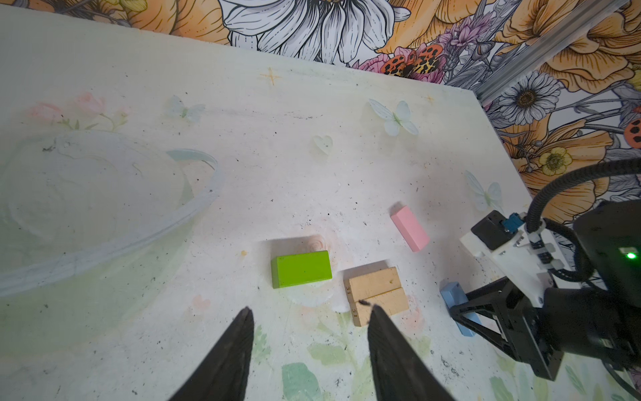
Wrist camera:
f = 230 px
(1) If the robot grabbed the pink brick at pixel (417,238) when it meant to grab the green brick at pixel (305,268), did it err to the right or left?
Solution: right
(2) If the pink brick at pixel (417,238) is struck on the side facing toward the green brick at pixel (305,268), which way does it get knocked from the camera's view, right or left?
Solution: right
